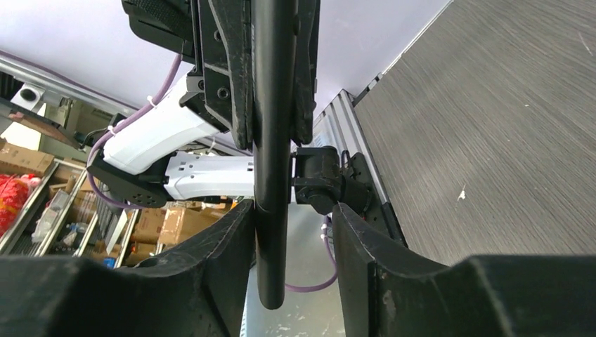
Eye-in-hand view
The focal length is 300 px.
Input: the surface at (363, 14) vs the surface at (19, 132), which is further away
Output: The surface at (19, 132).
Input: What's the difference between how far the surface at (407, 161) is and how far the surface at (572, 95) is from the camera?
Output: About 0.160 metres.
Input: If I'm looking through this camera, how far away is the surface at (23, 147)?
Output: About 3.531 metres.
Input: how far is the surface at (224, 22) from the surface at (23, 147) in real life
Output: About 4.686 metres.
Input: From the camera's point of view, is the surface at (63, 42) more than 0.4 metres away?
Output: Yes.
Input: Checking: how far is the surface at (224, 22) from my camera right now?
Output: About 0.125 metres.
